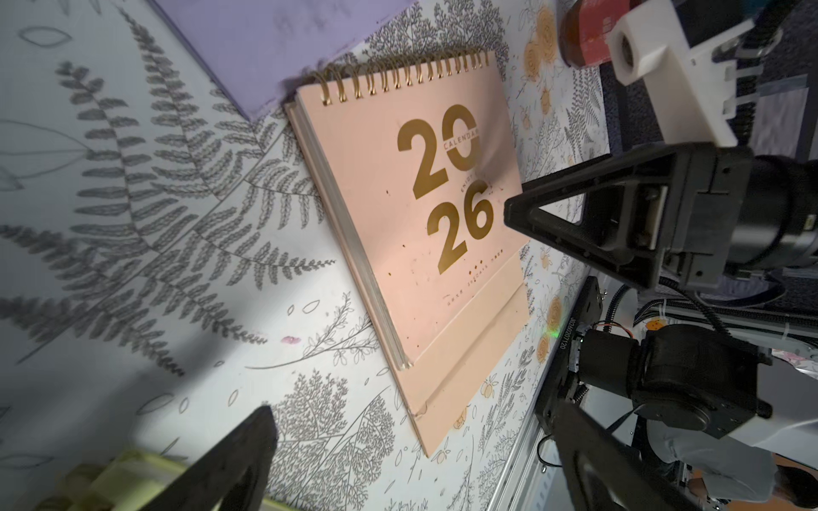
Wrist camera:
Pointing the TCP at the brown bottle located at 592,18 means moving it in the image up.
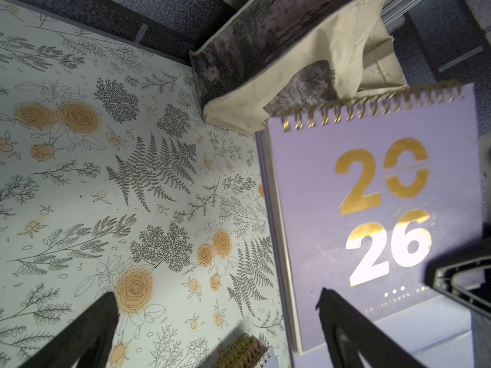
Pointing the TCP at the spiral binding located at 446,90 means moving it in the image up.
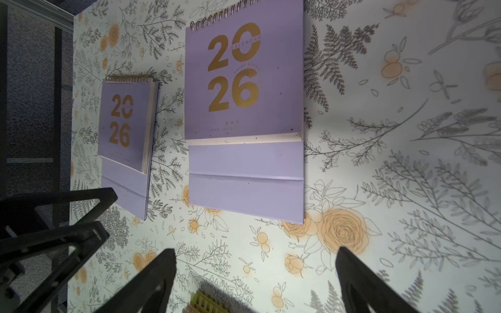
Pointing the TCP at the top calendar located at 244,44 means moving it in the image up.
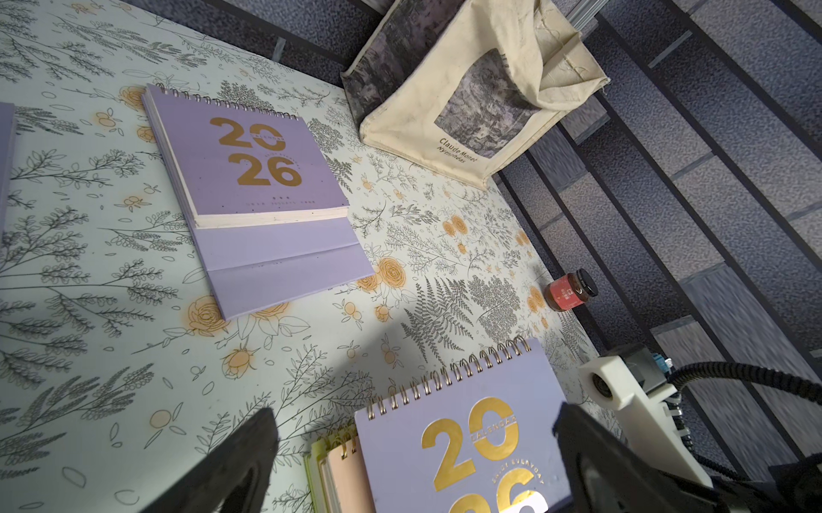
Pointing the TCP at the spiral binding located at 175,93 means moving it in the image up.
